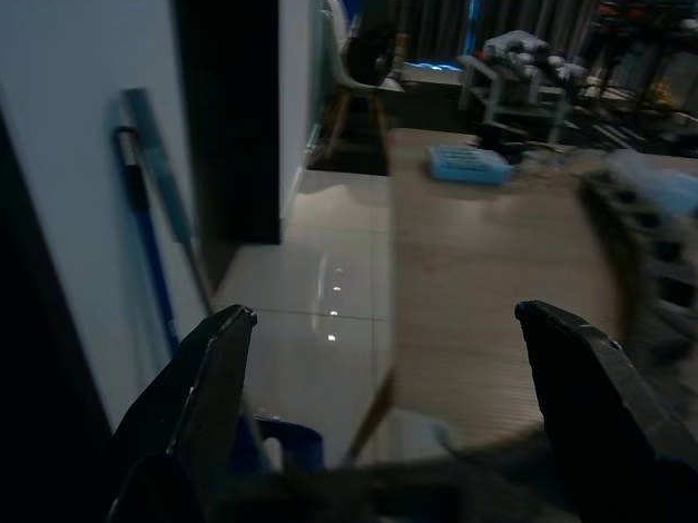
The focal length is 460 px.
(1) i need the depth for the surface at column 684, row 433
In centimetres, please.
Solution: The surface at column 684, row 433 sits 6.8cm from the camera.
(2) i need the depth for the surface at column 611, row 236
In centimetres, please.
Solution: The surface at column 611, row 236 sits 40.9cm from the camera.
(3) i need the depth for the surface at column 158, row 301
In centimetres, please.
Solution: The surface at column 158, row 301 sits 67.1cm from the camera.
(4) i need the depth for the surface at column 62, row 247
In centimetres, please.
Solution: The surface at column 62, row 247 sits 45.7cm from the camera.
(5) i need the depth for the surface at column 628, row 262
In centimetres, please.
Solution: The surface at column 628, row 262 sits 36.7cm from the camera.
(6) i need the depth for the surface at column 168, row 413
In centimetres, please.
Solution: The surface at column 168, row 413 sits 7.0cm from the camera.
